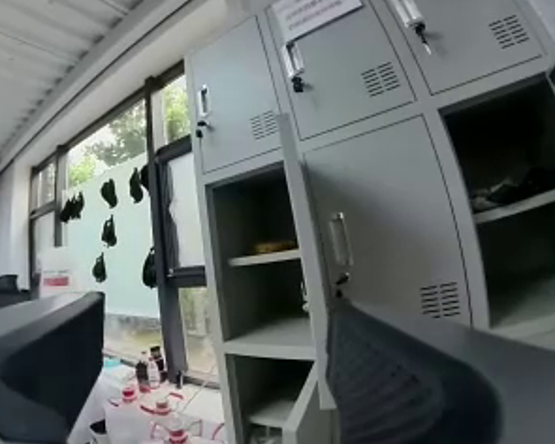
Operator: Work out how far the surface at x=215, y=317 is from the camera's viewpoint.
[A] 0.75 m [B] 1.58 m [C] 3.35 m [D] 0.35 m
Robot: A
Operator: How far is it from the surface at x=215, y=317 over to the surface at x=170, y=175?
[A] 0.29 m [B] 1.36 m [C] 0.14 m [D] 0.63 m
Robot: B
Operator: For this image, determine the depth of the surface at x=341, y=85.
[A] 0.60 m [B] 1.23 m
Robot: A
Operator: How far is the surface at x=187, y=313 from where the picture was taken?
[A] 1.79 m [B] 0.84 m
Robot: A
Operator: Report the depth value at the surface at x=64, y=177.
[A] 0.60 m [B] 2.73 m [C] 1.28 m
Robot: B
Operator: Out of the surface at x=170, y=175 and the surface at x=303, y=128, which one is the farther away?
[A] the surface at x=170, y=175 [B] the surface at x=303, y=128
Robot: A
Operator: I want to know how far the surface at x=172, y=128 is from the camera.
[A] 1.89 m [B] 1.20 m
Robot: A
